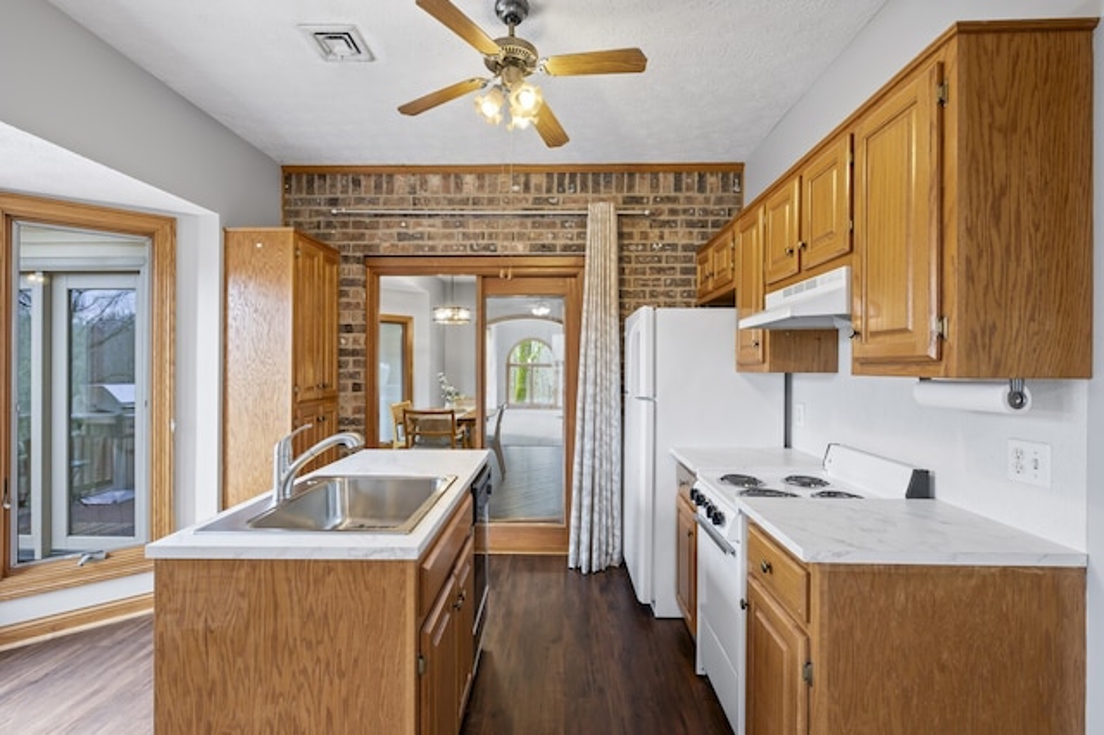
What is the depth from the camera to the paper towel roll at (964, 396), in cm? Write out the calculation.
Edge pixels: (913, 396), (1032, 397)
Real size parallel to the image plane ≈ 32.6 cm
Size in pixels = sqrt((1032 - 913)^2 + (397 - 396)^2) = 119 px
Focal length ≈ 570 px
Distance = focal length * real size / size in pixels = 570 * 32.6 / 119 = 156.2 cm
